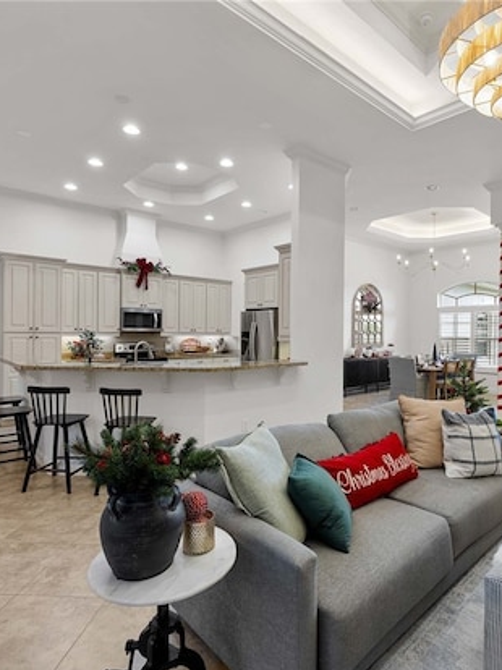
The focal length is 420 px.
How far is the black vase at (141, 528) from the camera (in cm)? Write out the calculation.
Edges: (139, 496), (139, 581)
Physical span ≈ 26.0 cm
Apparent span = 581 - 496 = 85 px
Distance from the camera = focal length · physical span / apparent span = 420 · 26.0 / 85 = 128.5 cm
